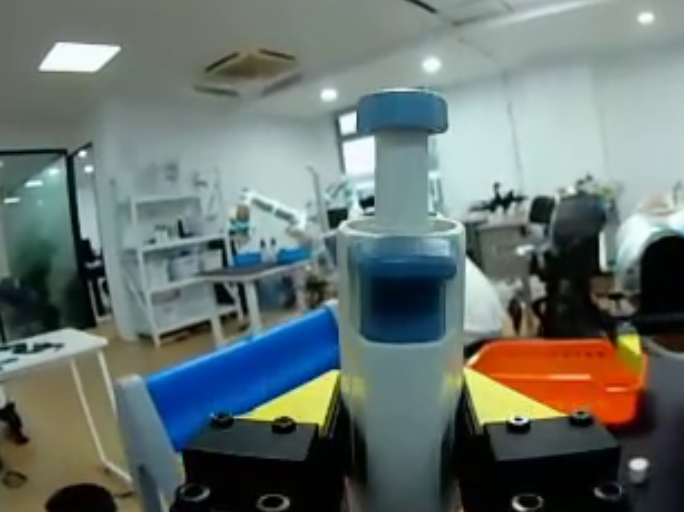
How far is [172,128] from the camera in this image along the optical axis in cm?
494.2

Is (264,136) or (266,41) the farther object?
(264,136)

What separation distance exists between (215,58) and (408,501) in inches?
174.86

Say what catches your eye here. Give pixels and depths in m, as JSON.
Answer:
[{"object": "pipette", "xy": [397, 379], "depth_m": 0.083}]

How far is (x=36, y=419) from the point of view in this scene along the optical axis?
262.8cm

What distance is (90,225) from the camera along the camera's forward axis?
553.5 centimetres

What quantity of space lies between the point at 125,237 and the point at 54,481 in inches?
121.79

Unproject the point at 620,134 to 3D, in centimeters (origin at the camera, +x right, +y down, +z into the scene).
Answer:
(304.3, -128.2, 442.6)

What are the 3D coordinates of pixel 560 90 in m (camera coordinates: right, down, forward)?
(2.437, -1.838, 4.674)

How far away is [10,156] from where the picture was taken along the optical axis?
4641mm

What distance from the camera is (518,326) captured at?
6.829ft

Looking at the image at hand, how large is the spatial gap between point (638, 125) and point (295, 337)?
5.211 meters

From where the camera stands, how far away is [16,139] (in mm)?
4635

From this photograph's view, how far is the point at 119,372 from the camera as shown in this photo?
11.819 ft

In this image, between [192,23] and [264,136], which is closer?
[192,23]

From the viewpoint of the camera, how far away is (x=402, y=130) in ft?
0.271

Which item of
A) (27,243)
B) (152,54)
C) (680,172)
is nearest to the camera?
(152,54)

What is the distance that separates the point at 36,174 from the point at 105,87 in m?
1.779
